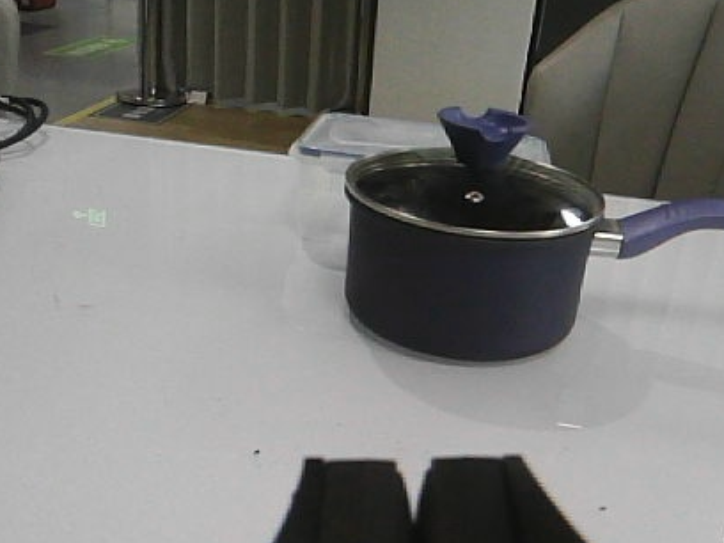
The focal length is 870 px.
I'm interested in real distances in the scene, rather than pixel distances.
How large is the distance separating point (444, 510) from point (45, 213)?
70.0cm

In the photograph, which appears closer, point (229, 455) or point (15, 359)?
point (229, 455)

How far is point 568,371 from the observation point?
55.7cm

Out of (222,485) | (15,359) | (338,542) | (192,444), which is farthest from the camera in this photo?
(15,359)

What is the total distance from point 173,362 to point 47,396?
0.07 metres

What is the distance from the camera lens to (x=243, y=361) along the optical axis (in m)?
0.54

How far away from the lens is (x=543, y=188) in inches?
22.97

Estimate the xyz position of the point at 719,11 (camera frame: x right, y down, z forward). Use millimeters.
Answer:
(606, -440, 1476)

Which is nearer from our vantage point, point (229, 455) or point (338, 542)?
point (338, 542)

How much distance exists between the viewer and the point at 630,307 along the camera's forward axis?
0.66m

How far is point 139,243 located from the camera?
698 millimetres

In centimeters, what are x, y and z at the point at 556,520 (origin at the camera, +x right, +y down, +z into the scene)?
(2.2, 2.8, 9.7)

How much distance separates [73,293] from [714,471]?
421mm

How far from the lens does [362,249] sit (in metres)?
0.57

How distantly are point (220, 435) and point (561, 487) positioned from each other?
0.18m

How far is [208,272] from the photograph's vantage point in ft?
2.15

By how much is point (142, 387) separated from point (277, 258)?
21.8cm

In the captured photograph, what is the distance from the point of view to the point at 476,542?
9.5 centimetres

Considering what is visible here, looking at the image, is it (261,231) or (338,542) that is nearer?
(338,542)

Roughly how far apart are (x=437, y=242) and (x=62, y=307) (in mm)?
252

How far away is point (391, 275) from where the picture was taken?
0.55 m

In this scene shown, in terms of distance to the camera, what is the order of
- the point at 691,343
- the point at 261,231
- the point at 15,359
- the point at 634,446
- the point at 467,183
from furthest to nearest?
the point at 261,231 → the point at 691,343 → the point at 467,183 → the point at 15,359 → the point at 634,446

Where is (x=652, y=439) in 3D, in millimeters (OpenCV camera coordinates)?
(165, 95, 490)
